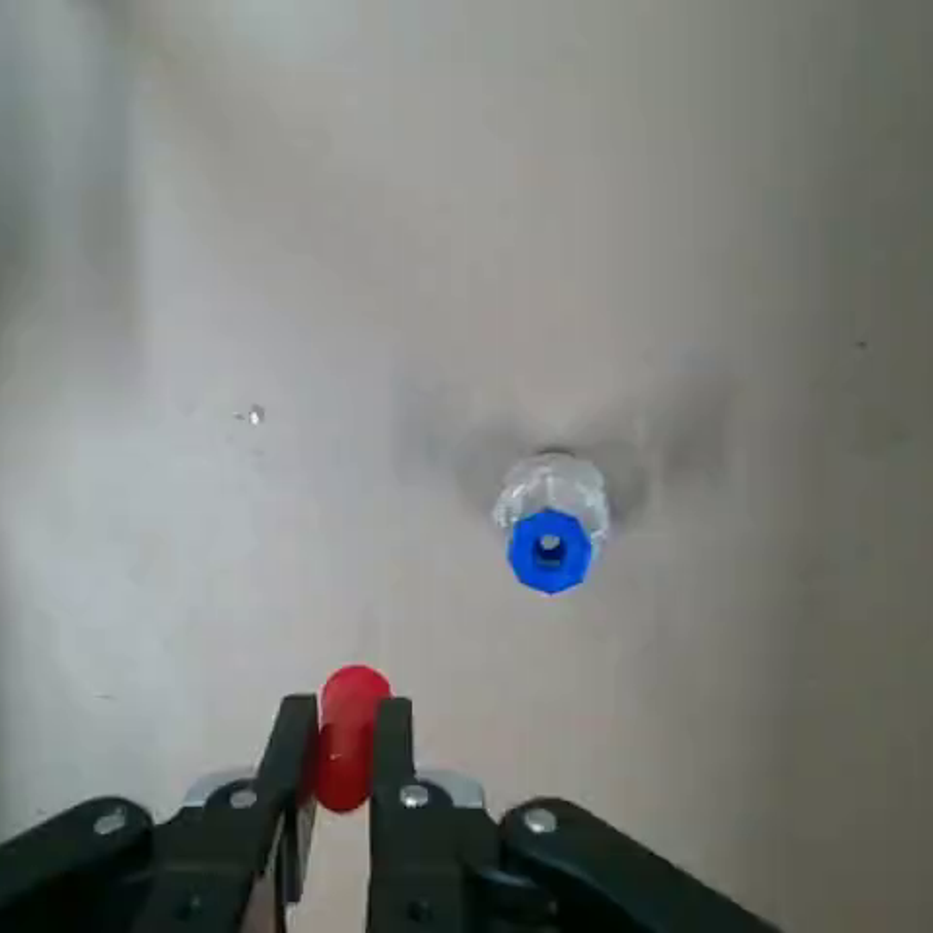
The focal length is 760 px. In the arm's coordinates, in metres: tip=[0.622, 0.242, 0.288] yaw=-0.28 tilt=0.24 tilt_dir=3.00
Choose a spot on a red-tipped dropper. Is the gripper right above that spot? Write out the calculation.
Red-tipped dropper: at (350, 747)
Spot straight below the gripper: (350, 733)
Offset right in the picture ~ 0.004 m
Offset up in the picture ~ 0.004 m
Picture right, in the arm's axes = (cos(yaw), sin(yaw)) = (cos(-0.28), sin(-0.28)) = (0.961, -0.276)
Picture up, in the arm's axes = (-sin(yaw), cos(yaw)) = (0.276, 0.961)
Move = offset right * picture right + offset up * picture up = 0.004 * (0.961, -0.276) + 0.004 * (0.276, 0.961) = (0.005, 0.003) m
Goal = tip + move = (0.622, 0.242) + (0.005, 0.003) = (0.627, 0.245) m
Distance to move = sqrt(0.005**2 + 0.003**2) = 0.006 m
Lined up (within 0.02 m)? 0.006 < 0.02, so yes
